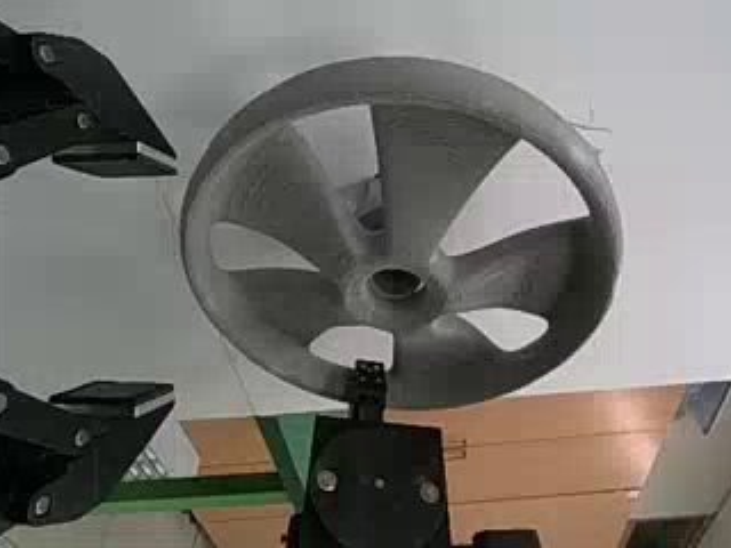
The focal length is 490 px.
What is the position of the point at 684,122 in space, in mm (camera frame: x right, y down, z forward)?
(254, -121, 381)

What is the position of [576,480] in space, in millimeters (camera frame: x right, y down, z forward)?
(699, 684, 1592)

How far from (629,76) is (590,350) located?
29.5cm

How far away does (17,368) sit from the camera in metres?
0.554

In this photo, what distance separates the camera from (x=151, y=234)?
1.472 feet

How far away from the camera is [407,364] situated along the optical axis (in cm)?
41.1

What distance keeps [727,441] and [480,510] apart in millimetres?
1153

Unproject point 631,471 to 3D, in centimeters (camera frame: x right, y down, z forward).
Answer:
(87.1, 64.7, 156.8)

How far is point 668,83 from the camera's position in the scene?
364 mm

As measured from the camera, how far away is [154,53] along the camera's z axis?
0.359 meters

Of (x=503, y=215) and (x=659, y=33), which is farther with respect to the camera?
(x=503, y=215)

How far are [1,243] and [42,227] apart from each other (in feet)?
0.158

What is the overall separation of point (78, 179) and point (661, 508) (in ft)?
8.997

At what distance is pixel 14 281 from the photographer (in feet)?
1.584

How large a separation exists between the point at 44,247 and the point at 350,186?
0.289m

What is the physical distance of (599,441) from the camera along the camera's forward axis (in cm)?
147.4

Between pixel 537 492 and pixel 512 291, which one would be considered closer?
pixel 512 291

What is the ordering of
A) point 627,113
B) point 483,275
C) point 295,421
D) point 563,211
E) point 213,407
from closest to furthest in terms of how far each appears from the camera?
1. point 483,275
2. point 627,113
3. point 563,211
4. point 213,407
5. point 295,421

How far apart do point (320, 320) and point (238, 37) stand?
0.699ft

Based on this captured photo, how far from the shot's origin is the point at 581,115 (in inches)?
14.93

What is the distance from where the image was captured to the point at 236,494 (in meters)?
0.802

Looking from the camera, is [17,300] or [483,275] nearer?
[483,275]

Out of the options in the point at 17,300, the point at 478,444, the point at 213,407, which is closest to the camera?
the point at 17,300
